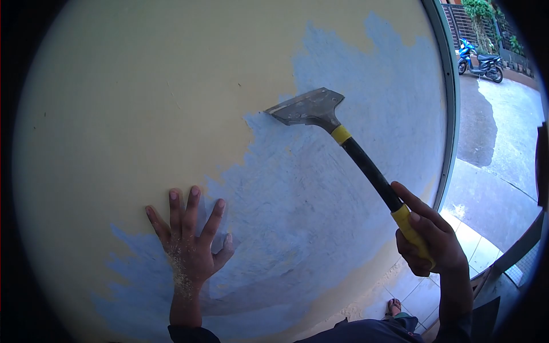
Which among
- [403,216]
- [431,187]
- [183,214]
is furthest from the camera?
[431,187]

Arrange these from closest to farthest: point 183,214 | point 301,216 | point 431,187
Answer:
point 183,214 < point 301,216 < point 431,187

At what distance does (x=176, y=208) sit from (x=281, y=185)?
16.3 centimetres

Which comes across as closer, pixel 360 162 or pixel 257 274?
pixel 360 162

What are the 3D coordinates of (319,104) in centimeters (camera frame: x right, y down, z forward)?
(5.1, -8.3, 22.1)

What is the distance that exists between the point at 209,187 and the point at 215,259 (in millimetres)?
122

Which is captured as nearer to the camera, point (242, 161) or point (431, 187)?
point (242, 161)

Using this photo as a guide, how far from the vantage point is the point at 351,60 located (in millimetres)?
244

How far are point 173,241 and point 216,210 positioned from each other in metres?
0.09

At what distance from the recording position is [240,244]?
0.938ft

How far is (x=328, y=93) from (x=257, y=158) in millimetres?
138

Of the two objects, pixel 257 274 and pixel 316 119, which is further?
pixel 257 274

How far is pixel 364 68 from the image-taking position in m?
0.26

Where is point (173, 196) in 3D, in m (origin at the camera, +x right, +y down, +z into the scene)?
(-0.141, 0.038, 0.198)

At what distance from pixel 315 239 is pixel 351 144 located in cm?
24.9

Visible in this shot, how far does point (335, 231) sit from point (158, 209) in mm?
372

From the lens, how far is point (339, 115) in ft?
0.89

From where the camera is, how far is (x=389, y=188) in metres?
0.18

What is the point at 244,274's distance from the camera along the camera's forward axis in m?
0.32

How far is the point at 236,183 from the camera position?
241 mm

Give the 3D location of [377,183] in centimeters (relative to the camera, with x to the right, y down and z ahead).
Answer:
(11.6, 2.0, 19.0)

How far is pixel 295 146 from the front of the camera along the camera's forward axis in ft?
0.85

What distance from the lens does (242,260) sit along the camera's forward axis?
302mm
